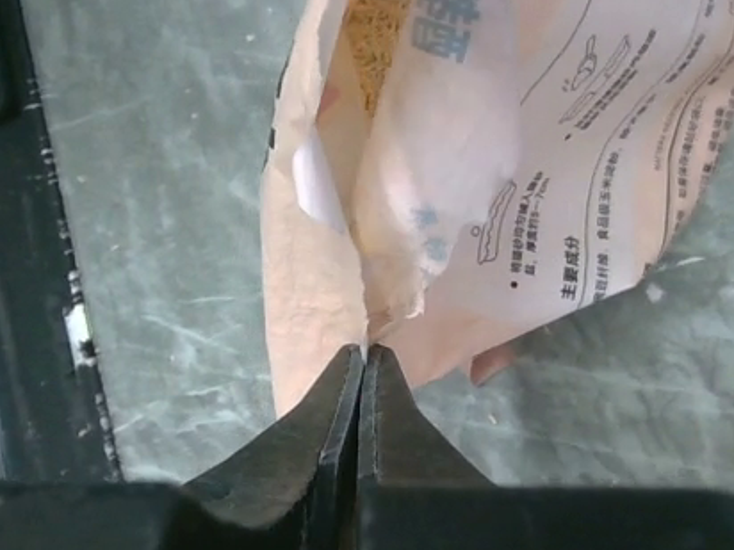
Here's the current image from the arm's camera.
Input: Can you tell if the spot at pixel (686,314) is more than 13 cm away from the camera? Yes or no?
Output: yes
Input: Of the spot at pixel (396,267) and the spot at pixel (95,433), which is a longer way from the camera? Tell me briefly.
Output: The spot at pixel (95,433), it's more distant.
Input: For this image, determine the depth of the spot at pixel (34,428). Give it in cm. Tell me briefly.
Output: Roughly 35.1 cm.
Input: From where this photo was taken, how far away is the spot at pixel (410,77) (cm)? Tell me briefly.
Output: It's about 12.0 cm away.
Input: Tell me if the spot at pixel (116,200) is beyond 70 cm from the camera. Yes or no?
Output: no
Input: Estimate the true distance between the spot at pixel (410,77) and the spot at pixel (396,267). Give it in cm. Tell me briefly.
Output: 3.5 cm or so.
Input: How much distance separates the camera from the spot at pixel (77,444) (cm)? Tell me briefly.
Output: 34.4 cm, roughly.
